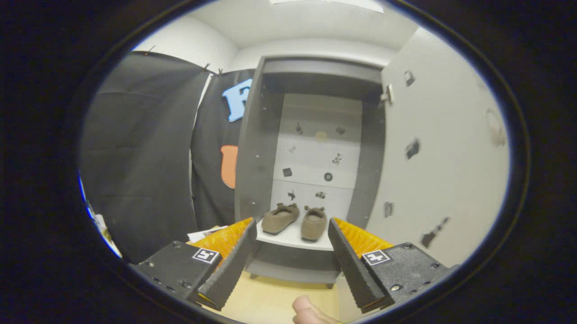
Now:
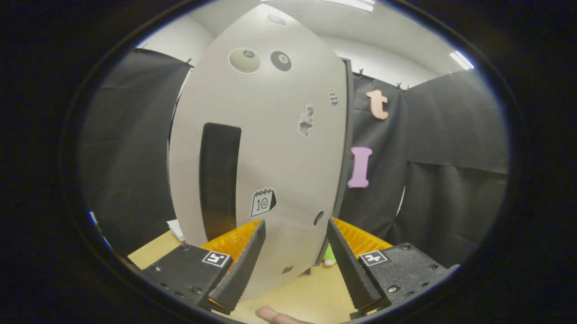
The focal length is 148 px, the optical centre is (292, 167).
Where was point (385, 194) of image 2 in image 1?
hidden
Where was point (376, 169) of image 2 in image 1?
hidden
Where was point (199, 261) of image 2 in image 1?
on the gripper
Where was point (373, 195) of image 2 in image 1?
hidden
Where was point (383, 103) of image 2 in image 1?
hidden
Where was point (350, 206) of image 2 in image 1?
hidden
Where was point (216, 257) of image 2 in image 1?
on the gripper
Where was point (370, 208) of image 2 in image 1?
hidden
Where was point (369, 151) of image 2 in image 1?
hidden
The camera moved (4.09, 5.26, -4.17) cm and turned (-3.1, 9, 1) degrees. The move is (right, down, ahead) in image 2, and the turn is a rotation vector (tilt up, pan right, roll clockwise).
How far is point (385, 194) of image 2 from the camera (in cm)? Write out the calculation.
In image 1: hidden, so can't triangulate
Estimated depth ≈ 102.0 cm
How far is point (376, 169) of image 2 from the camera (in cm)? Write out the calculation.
In image 1: hidden, so can't triangulate
Estimated depth ≈ 101.5 cm
